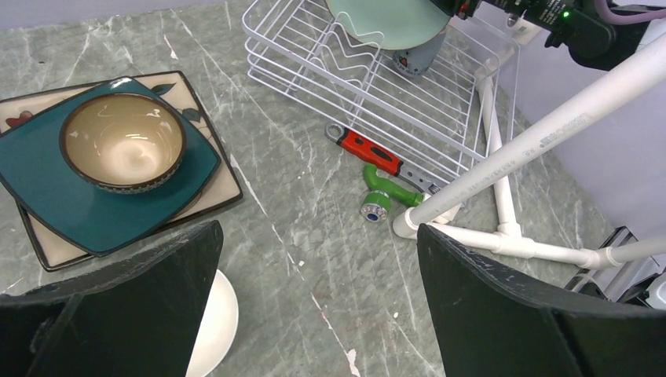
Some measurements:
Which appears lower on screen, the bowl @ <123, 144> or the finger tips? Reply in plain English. The finger tips are lower in the frame.
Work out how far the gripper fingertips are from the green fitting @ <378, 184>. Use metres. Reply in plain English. The distance separating the green fitting @ <378, 184> from the fingertips is 0.360 metres.
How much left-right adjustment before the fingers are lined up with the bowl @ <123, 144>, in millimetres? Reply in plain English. To line the gripper up with the bowl @ <123, 144>, it needs to move 232 millimetres to the left.
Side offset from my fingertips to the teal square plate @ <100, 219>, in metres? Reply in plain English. Centering the tool tip on the teal square plate @ <100, 219> calls for a sideways translation of 0.236 metres to the left.
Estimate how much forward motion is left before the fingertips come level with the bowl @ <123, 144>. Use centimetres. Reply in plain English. Counting only the direction the gripper points, the bowl @ <123, 144> is ahead of the jaw tips by 19.7 centimetres.
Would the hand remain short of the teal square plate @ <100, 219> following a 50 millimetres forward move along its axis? yes
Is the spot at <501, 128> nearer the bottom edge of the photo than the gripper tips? No.
